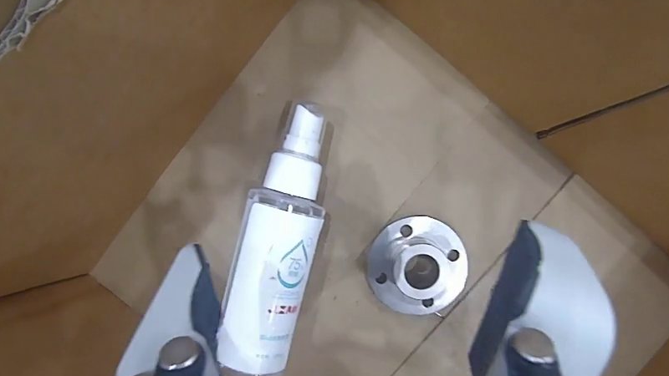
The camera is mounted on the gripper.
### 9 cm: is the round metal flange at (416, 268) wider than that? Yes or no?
no

